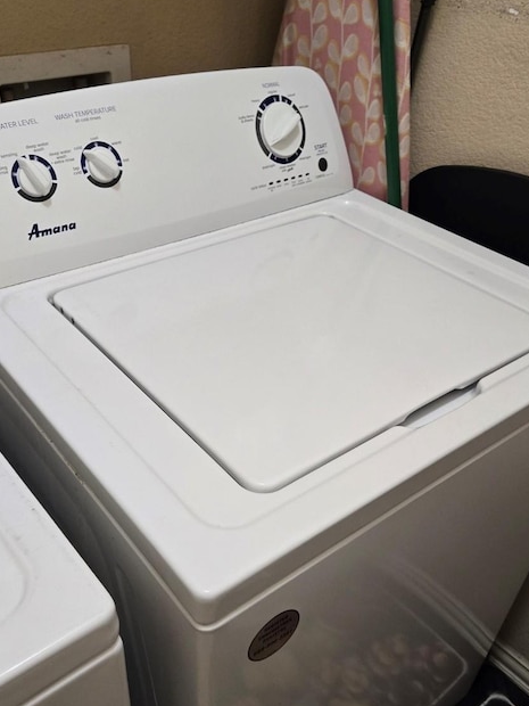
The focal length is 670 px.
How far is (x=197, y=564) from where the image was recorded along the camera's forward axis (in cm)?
54

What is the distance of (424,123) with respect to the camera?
1.21 meters

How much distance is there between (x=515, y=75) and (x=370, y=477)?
739 millimetres

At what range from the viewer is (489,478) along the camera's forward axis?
2.55 ft

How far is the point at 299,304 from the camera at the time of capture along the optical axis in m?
0.88

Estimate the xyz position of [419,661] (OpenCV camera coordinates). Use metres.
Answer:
(0.24, 0.47, 1.00)

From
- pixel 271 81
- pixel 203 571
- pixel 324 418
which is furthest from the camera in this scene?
pixel 271 81

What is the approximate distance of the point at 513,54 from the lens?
1049 millimetres

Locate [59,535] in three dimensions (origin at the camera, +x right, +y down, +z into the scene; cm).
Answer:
(-17, 15, 54)

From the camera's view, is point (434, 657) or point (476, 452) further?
point (434, 657)

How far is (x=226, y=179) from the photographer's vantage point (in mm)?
1059

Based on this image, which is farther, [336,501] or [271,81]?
[271,81]

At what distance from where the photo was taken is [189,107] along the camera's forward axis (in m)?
1.02

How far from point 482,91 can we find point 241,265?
50 centimetres

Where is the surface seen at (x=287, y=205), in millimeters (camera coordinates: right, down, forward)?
(37, -242, 1132)

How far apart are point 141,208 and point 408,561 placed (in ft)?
1.99

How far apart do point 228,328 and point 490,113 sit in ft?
1.99

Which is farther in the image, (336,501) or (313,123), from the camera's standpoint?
(313,123)

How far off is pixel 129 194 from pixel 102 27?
369mm

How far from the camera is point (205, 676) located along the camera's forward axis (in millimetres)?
586

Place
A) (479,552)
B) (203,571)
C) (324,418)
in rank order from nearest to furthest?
(203,571) < (324,418) < (479,552)

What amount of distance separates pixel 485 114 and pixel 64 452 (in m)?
0.86

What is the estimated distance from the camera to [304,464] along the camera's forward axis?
63cm
